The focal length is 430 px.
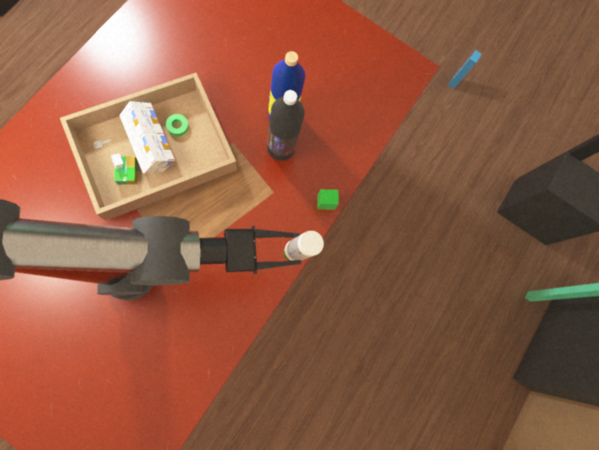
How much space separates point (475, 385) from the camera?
83.62 inches

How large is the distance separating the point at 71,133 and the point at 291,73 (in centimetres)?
63.9

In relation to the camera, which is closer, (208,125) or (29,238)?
(29,238)

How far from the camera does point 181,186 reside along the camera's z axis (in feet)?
4.061

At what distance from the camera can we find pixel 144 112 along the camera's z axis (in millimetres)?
1236

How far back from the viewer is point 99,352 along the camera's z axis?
3.787ft

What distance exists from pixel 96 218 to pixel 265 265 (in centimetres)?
61.5

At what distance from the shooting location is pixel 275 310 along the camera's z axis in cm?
209.5

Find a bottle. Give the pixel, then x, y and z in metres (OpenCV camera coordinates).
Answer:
(304,246), at (0.010, 0.043, 0.869)

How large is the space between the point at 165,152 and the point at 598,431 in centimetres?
186.9

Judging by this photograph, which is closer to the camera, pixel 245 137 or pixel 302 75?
pixel 302 75

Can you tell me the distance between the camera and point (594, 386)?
1.666 meters

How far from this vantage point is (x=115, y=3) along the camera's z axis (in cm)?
236.4

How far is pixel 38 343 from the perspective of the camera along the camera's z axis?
1.142 meters

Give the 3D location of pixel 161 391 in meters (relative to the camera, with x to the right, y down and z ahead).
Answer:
(-0.366, 0.442, 1.150)

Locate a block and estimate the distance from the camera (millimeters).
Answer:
(328, 199), 1256 millimeters

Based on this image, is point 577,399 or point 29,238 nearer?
point 29,238

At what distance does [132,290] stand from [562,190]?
184.1cm

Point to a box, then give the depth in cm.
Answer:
(147, 137), 120.4 cm

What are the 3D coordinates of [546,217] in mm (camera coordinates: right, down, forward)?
(1209, -35, 2120)
